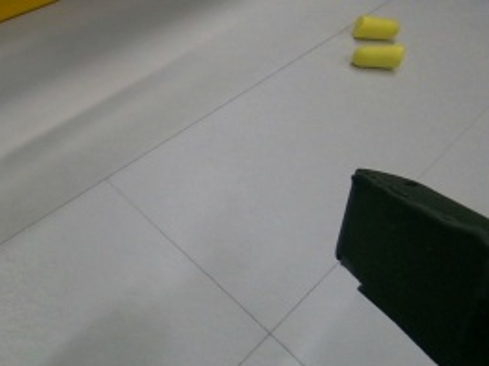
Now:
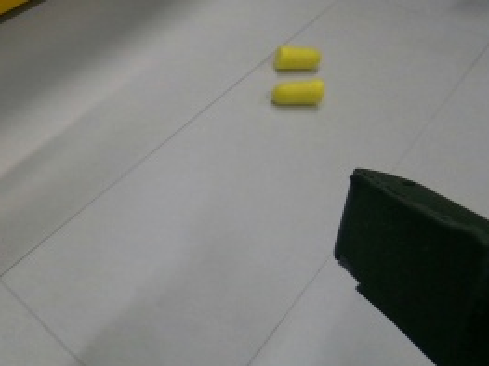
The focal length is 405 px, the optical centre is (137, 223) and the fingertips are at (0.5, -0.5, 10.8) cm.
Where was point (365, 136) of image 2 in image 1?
[439, 100]
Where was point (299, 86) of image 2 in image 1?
[380, 50]
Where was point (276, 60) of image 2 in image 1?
[355, 29]
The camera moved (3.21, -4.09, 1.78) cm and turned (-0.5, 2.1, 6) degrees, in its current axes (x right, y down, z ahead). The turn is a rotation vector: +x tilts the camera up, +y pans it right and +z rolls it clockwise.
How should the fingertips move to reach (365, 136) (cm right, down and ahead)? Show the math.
Match in image 1: (439, 100)
Lens distortion: small
Corrected for the turn = (439, 100) rotated by (0.5, -2.1, -6) degrees = (403, 70)
Parallax in y = 70 - 136 = -66 px
Pixels from centre = 70 - 223 = -153 px
Depth = (focal length * move down - pixels from centre * move ahead) / parallax = (405 * (-4.09) - (-153) * 1.78) / (-66) = (-1656.45 - (-272.34)) / (-66) = -1384.11 / (-66) = 21.0 cm
Right of the camera = (x - centre x) * depth / focal length = (365 - 137) * 21.0 / 405 = 11.8 cm
Down from the camera = (y - centre y) * depth / focal length = (136 - 223) * 21.0 / 405 = -4.5 cm
Offset = (right, down, depth) - fingertips = (11.8, -4.5, 21.0) - (0.5, -0.5, 10.8) = (11.3, -4.0, 10.2) cm
Between the fingers? no
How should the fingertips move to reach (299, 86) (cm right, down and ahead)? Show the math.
Match in image 1: (380, 50)
Lens distortion: small
Corrected for the turn = (380, 50) rotated by (0.5, -2.1, -6) degrees = (342, 26)
Parallax in y = 26 - 86 = -60 px
Pixels from centre = 26 - 223 = -197 px
Depth = (focal length * move down - pixels from centre * move ahead) / parallax = (405 * (-4.09) - (-197) * 1.78) / (-60) = (-1656.45 - (-350.66)) / (-60) = -1305.79 / (-60) = 21.8 cm
Right of the camera = (x - centre x) * depth / focal length = (299 - 137) * 21.8 / 405 = 8.7 cm
Down from the camera = (y - centre y) * depth / focal length = (86 - 223) * 21.8 / 405 = -7.4 cm
Offset = (right, down, depth) - fingertips = (8.7, -7.4, 21.8) - (0.5, -0.5, 10.8) = (8.2, -6.9, 11.0) cm
Between the fingers? no
